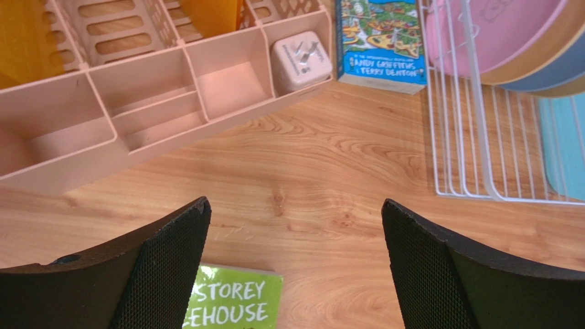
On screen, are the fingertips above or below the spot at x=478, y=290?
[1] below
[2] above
2
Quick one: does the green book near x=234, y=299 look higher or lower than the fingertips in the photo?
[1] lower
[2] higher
1
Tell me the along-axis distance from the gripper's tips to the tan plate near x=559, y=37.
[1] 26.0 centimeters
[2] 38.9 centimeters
1
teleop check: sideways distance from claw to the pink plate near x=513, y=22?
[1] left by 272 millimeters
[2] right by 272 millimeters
2
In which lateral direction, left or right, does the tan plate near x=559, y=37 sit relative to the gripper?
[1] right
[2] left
1
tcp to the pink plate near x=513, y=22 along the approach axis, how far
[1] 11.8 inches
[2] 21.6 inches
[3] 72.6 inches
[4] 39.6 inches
1
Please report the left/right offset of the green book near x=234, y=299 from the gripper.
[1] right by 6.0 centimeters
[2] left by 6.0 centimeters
2
